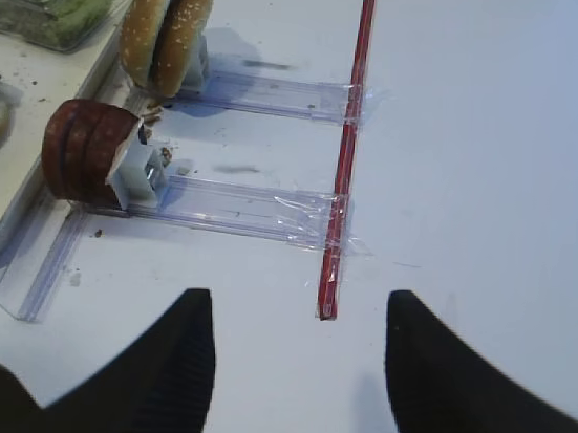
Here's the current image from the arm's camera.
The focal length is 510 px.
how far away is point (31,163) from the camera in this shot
0.358 m
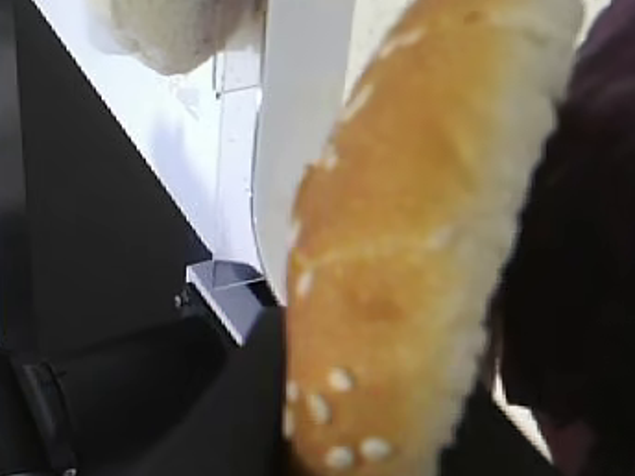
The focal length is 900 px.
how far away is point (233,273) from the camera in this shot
0.509 m
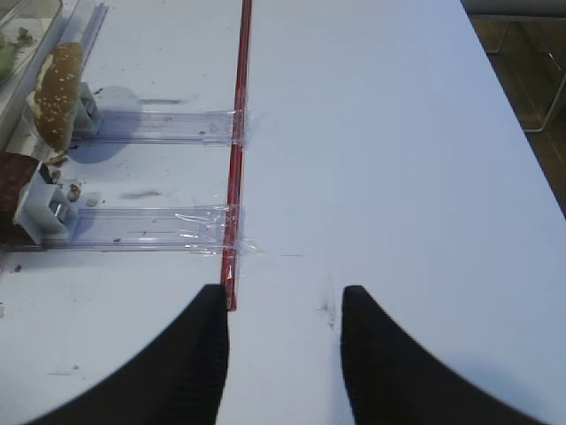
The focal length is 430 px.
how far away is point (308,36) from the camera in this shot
0.488 m
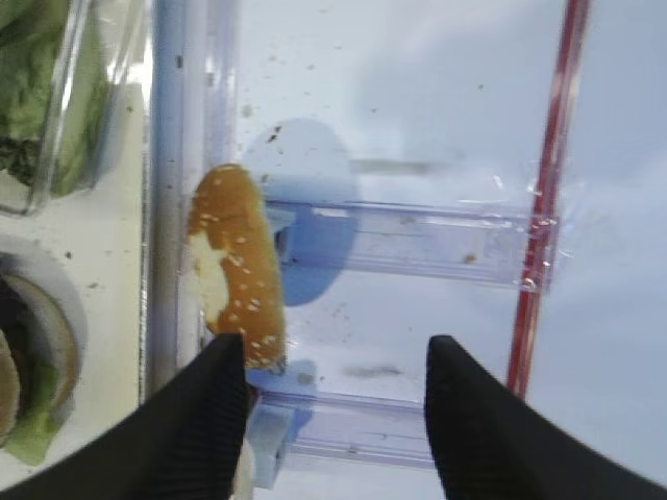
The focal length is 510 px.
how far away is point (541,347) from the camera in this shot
0.262 m
